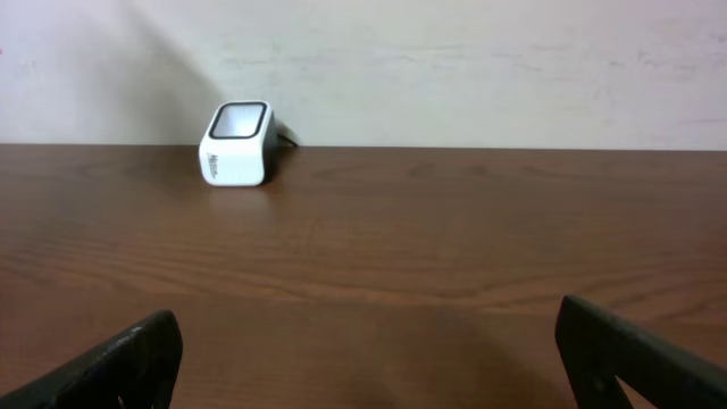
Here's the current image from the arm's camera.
> quick check: the scanner at (236, 144) left or right of the tool tip
(A) right
(B) left
B
> How far ahead of your fingertips is the scanner at (236, 144), counting only the way the gripper faces?
(A) 192 mm
(B) 398 mm
B
